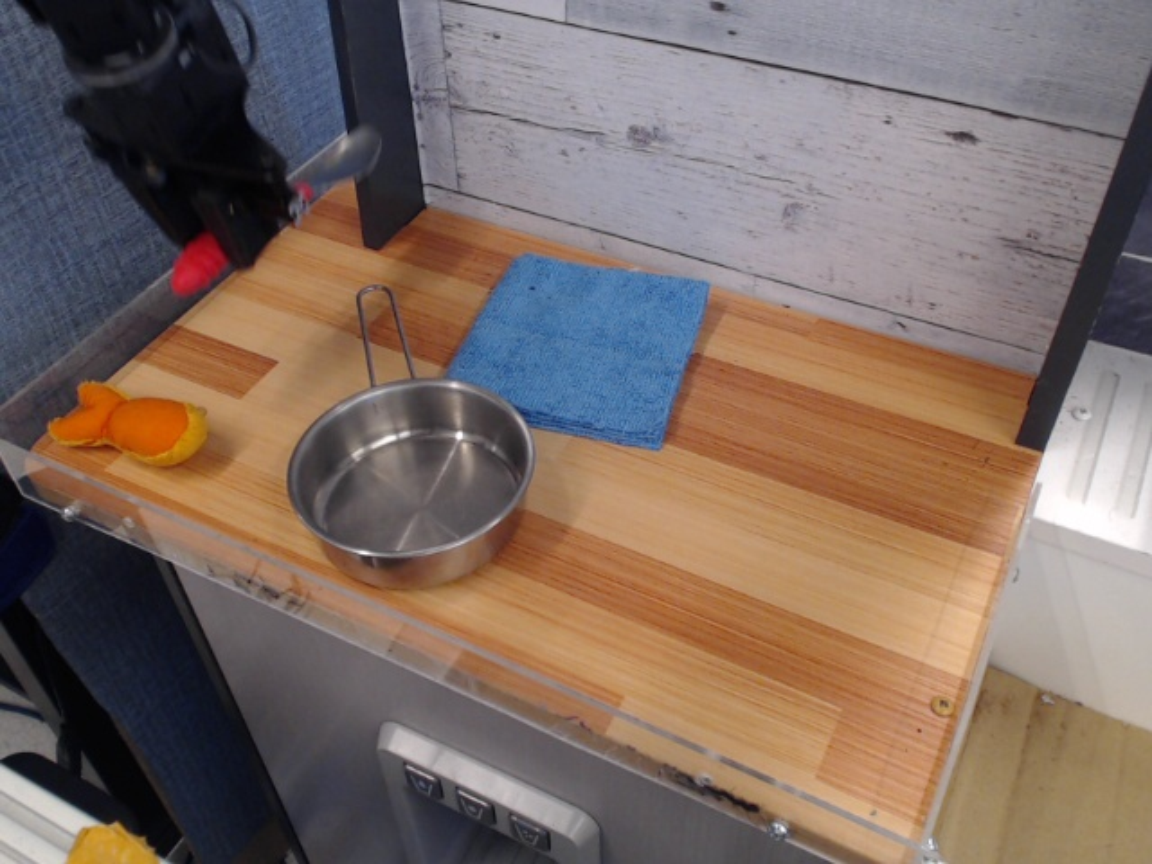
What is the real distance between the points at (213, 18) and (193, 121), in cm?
3.7
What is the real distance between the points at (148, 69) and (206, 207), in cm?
6.4
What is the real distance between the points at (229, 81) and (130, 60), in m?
0.05
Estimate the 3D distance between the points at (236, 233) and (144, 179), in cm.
4.2
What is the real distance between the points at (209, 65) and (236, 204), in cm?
5.1
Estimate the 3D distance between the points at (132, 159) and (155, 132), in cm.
4.2
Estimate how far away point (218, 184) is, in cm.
42.2
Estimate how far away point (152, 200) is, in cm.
44.1
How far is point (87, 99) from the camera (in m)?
0.43
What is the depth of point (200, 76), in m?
0.40
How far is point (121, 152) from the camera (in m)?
0.43
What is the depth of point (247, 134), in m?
0.41
